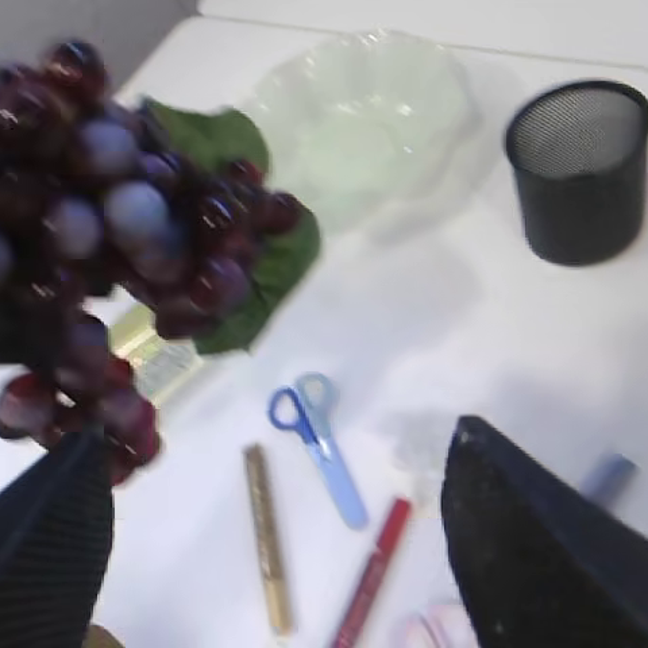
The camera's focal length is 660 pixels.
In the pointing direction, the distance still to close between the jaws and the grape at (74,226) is 0.10 m.
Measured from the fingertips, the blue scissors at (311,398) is 0.39 m away.
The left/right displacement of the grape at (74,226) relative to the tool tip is 0.06 m to the left.
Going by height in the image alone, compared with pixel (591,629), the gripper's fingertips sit higher.
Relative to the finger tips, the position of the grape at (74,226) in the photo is higher.
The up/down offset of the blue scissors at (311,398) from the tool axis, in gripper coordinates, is 0.20 m down.
